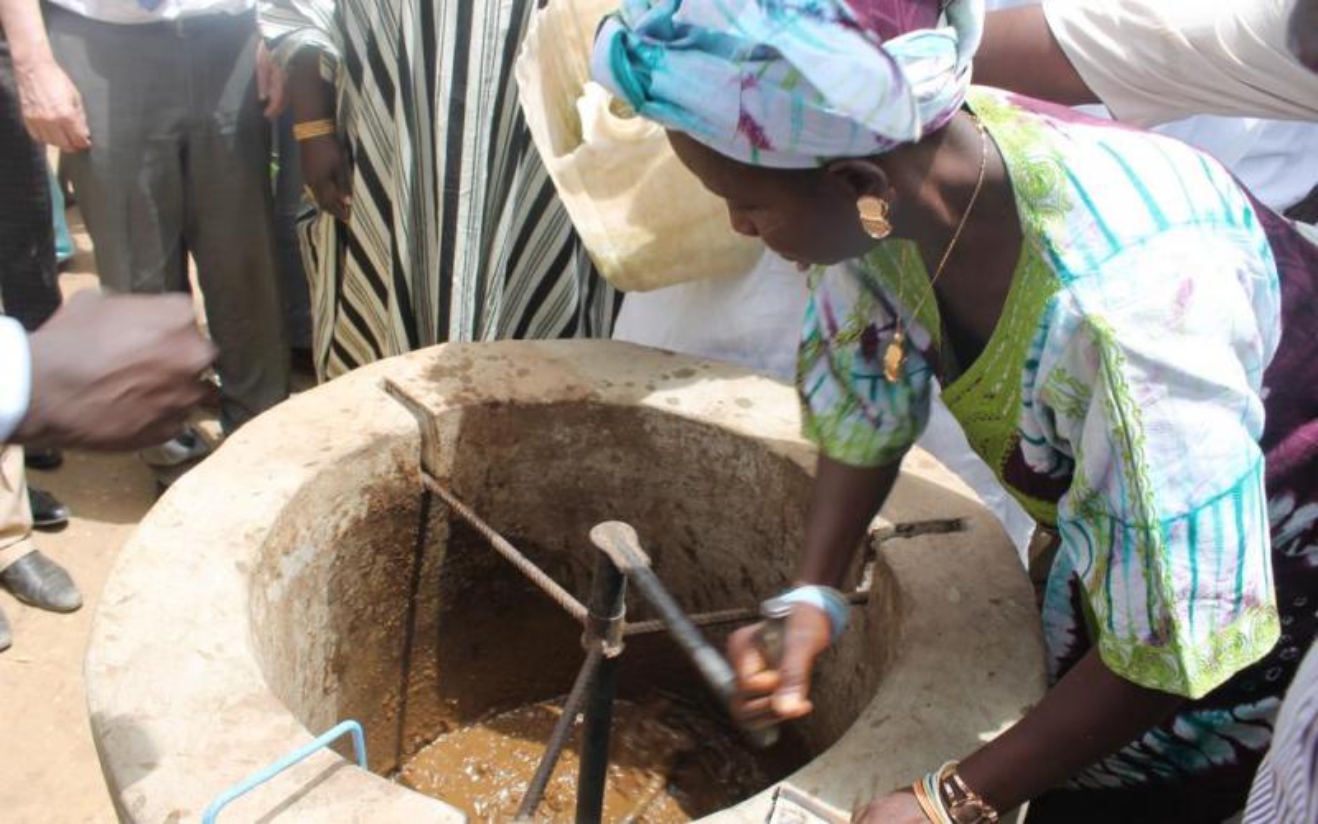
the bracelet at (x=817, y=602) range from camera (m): 1.65
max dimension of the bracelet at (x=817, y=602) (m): 0.08
